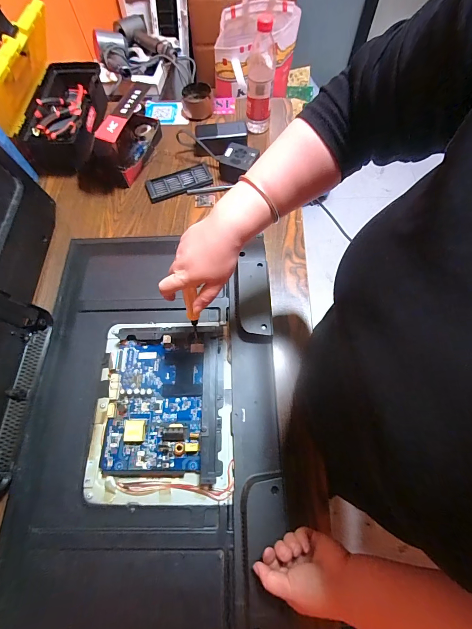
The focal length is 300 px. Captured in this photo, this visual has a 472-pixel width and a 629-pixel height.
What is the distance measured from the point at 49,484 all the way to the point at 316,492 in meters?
0.383

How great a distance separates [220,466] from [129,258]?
0.408m

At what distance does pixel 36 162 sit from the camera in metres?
0.667

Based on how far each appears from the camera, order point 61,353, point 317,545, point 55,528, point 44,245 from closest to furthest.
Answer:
point 317,545 < point 55,528 < point 61,353 < point 44,245

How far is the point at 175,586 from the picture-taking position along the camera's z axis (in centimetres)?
37.8

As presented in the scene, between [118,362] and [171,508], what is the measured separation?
0.232 metres

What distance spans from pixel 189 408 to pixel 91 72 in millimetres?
834

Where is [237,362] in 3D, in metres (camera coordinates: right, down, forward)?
(0.002, 0.078, 0.494)

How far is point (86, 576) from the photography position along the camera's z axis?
0.379 metres

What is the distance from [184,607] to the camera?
370 mm

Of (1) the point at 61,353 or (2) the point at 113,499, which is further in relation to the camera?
(1) the point at 61,353

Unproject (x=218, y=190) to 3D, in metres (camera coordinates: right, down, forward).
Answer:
(-0.041, -0.288, 0.693)

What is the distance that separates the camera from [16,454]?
18.30 inches

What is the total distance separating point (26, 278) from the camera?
1.941 ft

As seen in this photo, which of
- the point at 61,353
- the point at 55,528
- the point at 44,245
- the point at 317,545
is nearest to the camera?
the point at 317,545

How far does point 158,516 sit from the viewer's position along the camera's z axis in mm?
413

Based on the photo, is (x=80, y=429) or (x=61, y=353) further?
(x=61, y=353)

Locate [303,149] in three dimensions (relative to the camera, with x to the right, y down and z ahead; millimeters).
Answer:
(67, -165, 302)

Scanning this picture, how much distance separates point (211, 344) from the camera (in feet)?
1.605

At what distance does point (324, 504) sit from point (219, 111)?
2.928ft

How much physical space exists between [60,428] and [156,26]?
4.849 feet

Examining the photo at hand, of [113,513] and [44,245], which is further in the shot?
[44,245]

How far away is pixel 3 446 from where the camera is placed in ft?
1.508
